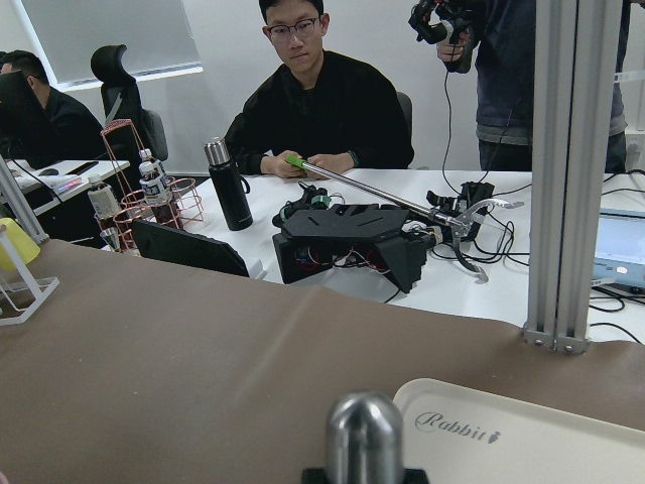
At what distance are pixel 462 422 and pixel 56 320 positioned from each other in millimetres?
729

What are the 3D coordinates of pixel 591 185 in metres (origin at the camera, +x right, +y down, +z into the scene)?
(0.255, -0.053, 0.445)

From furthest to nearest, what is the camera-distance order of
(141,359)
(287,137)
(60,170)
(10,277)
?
(60,170) > (287,137) > (10,277) > (141,359)

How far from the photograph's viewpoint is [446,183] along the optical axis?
4.066 feet

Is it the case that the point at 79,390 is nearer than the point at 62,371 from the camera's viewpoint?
Yes

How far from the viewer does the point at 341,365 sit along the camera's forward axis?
613mm

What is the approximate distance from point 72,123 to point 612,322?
2.465 metres

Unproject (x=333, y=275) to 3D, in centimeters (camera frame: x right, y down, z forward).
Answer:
(2.0, 7.4, 97.7)

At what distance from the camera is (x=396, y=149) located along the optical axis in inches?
60.14

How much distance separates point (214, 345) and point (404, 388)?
11.89 inches

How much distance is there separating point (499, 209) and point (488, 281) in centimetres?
28.5

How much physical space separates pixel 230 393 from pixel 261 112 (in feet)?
3.869

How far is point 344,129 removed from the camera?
151.6 cm

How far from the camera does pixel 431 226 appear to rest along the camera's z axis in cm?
100.4

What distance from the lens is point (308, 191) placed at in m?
1.123

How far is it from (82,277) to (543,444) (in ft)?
2.928

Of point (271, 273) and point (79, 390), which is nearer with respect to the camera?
point (79, 390)

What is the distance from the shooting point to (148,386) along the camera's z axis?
65.2 centimetres

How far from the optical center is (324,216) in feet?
3.116

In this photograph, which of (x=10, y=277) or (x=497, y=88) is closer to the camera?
(x=10, y=277)

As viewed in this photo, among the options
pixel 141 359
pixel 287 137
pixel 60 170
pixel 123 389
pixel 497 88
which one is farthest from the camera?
pixel 60 170

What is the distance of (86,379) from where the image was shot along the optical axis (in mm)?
692

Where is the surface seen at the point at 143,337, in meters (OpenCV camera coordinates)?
(-0.291, 0.156, 0.754)
